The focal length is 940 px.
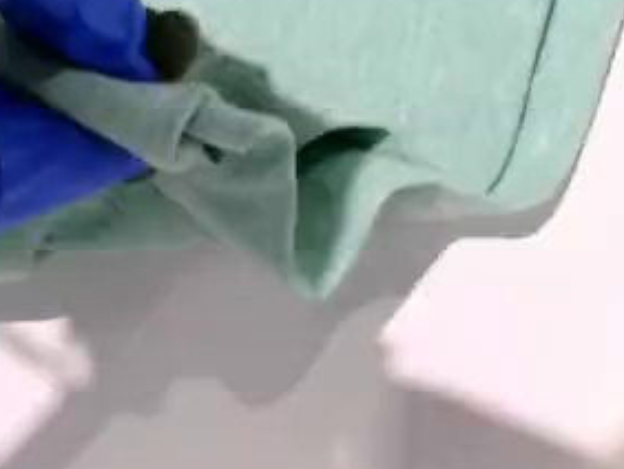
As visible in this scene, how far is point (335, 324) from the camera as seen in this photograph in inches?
5.13

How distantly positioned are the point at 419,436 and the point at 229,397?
30 mm

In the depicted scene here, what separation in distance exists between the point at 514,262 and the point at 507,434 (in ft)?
0.075

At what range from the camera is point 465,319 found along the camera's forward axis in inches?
4.70

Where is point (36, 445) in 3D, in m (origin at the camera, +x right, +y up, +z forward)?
(-0.048, -0.040, 0.166)

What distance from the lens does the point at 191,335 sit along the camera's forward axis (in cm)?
14.4

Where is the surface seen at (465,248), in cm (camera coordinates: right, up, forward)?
(1.8, -0.2, 11.8)

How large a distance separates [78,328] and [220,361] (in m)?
0.029

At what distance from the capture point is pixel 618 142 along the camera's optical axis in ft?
0.347

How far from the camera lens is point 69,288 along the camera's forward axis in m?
0.157

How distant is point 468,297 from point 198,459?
0.054 m

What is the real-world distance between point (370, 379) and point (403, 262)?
0.018m

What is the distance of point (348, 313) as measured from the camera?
0.129 m

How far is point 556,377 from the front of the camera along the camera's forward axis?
0.376 feet

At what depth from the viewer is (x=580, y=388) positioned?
0.372 feet

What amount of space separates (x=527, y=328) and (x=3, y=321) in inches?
3.74

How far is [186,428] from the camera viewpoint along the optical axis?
14.7cm

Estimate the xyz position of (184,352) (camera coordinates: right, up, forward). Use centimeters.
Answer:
(-1.9, -2.0, 14.5)
